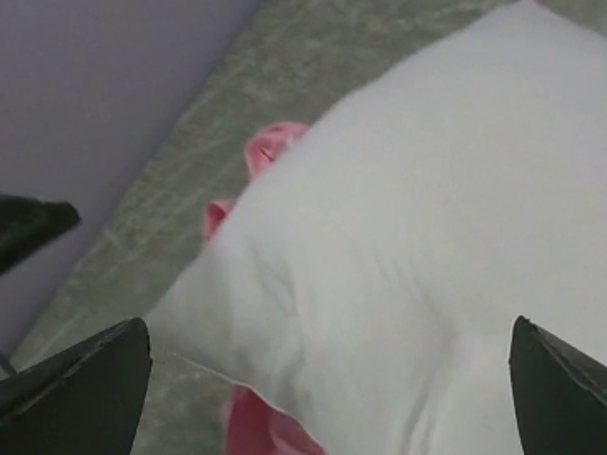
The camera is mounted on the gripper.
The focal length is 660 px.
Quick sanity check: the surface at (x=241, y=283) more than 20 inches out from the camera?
no
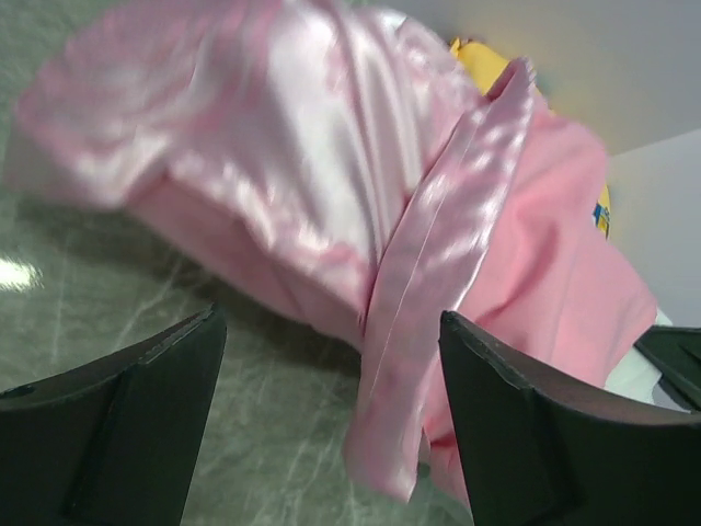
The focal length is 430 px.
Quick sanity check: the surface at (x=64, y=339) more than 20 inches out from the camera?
no
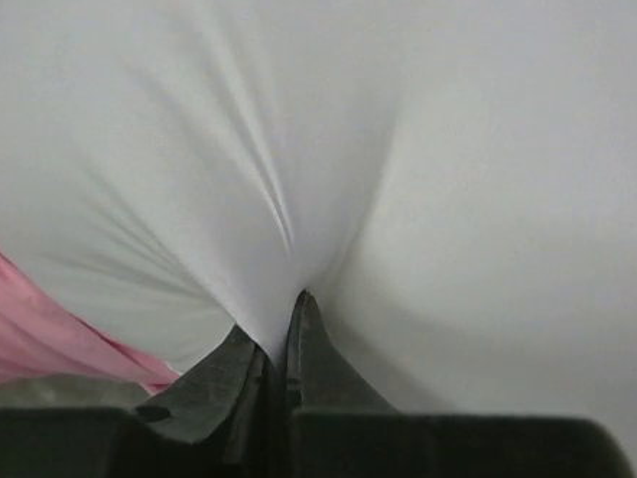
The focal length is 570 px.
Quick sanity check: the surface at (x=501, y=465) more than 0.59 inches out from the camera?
yes
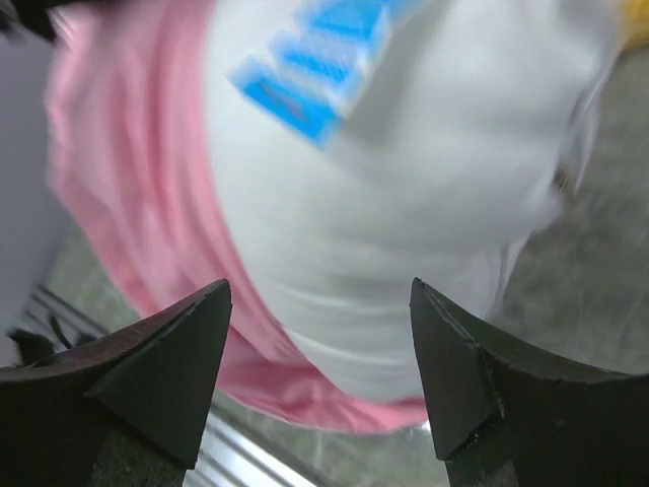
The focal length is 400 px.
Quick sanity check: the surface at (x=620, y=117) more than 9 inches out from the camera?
yes
